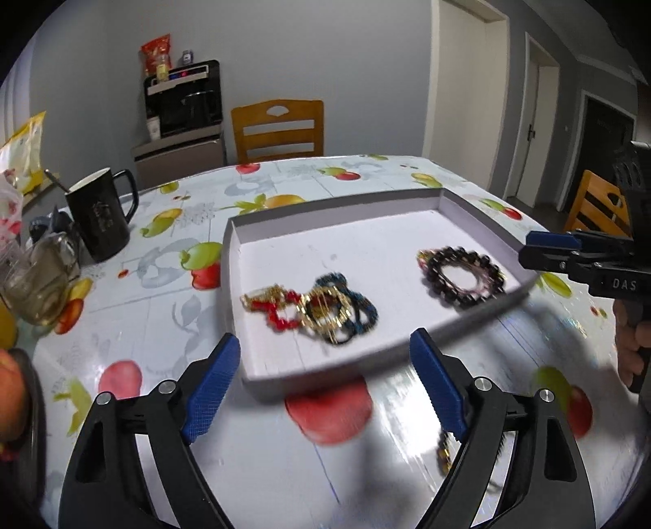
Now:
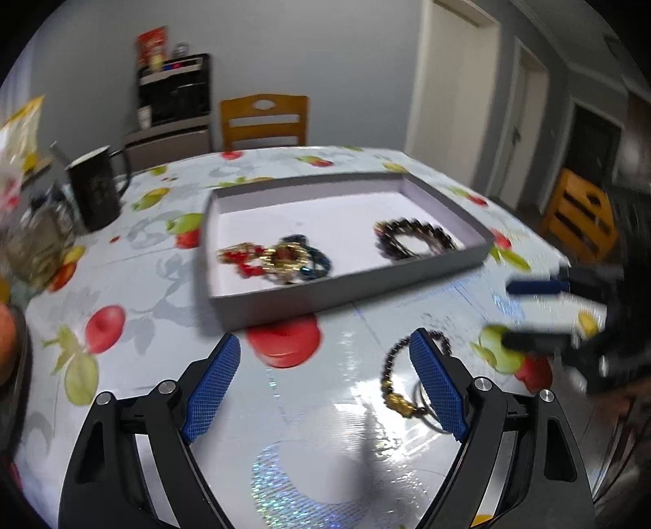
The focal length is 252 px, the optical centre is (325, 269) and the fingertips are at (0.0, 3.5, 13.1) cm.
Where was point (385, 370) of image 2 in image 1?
[441, 440]
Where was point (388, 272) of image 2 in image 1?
[446, 327]
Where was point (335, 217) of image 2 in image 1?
[372, 246]
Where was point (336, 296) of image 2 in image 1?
[388, 358]
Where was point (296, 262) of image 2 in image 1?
[336, 312]
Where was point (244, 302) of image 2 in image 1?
[283, 379]
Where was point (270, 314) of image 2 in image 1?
[312, 385]
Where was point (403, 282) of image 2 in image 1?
[457, 331]
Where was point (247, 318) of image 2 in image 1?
[286, 391]
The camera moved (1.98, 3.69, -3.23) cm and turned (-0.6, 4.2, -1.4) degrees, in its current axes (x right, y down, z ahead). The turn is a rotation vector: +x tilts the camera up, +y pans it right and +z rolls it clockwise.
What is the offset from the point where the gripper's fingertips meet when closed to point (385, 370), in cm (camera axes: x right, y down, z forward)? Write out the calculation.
Match in image 1: (441, 440)
Lens distortion: too large to triangulate
Depth ~ 15.5 cm
Right of the camera ~ 4.0 cm
Down from the camera ~ 6.8 cm
Offset = (right, down, depth) - fingertips = (4.0, 6.8, 15.5) - (0.0, 3.5, 13.1) = (4.0, 3.3, 2.4) cm
If I closed now, would that point be between the fingertips? no
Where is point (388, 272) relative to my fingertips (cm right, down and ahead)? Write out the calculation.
Match in image 1: (446, 327)
Lens distortion: too large to triangulate
Depth ~ 18.9 cm
Right of the camera = (x - centre x) * depth / focal length = (388 - 325) * 18.9 / 252 = 4.7 cm
Down from the camera = (y - centre y) * depth / focal length = (272 - 269) * 18.9 / 252 = 0.2 cm
Offset = (right, down, depth) - fingertips = (4.7, 0.2, 18.9) - (0.0, 3.5, 13.1) = (4.7, -3.3, 5.8) cm
If I closed now, would that point be between the fingertips? no
